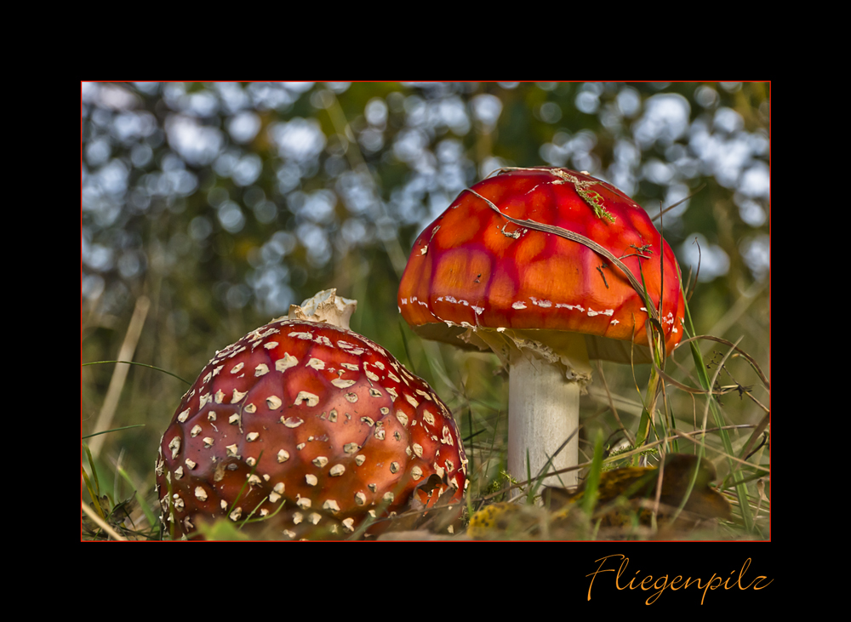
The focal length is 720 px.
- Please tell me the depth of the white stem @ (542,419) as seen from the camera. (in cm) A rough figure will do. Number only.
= 27
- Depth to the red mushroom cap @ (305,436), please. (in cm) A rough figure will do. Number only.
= 21
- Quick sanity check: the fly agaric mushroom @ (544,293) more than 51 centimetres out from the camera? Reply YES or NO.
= NO
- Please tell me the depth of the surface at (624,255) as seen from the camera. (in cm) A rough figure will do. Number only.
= 24
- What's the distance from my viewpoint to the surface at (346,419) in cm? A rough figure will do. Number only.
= 22
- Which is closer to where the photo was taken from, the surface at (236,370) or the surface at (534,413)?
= surface at (236,370)
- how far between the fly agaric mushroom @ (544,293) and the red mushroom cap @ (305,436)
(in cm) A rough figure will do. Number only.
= 9
